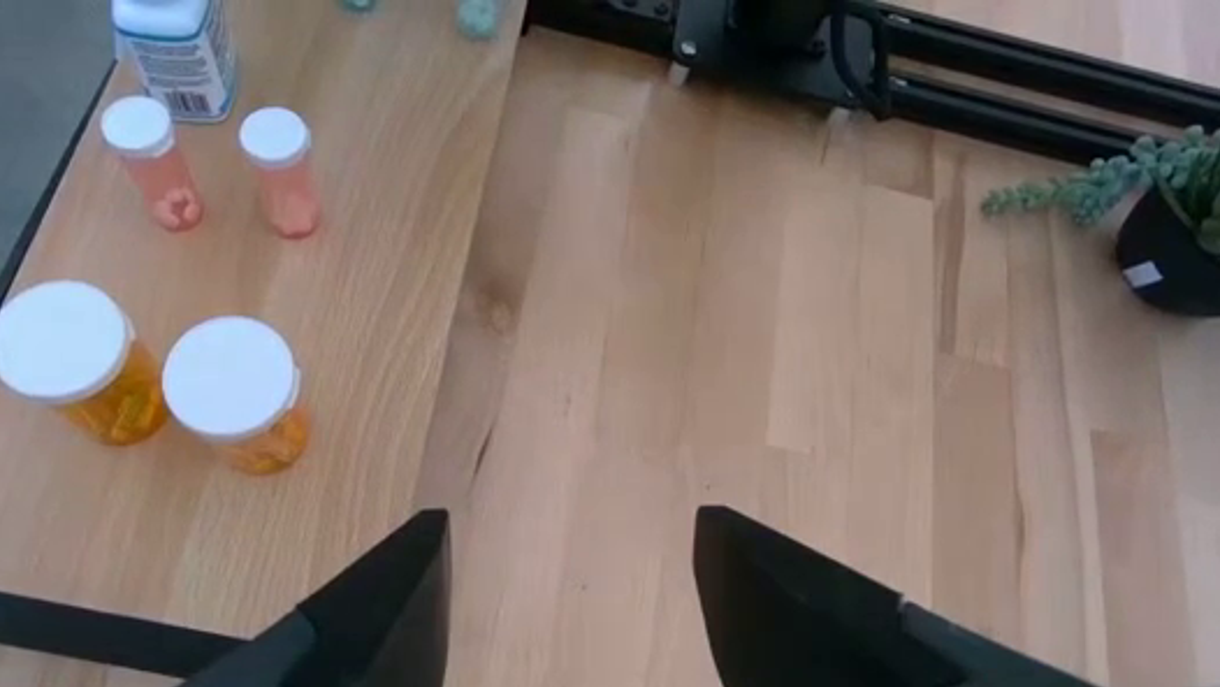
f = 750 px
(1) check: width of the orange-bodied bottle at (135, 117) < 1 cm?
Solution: nope
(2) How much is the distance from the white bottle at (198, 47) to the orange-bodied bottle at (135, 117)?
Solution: Around 5.3 cm, point to point.
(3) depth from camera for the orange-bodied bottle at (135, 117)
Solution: Its depth is about 29.9 cm.
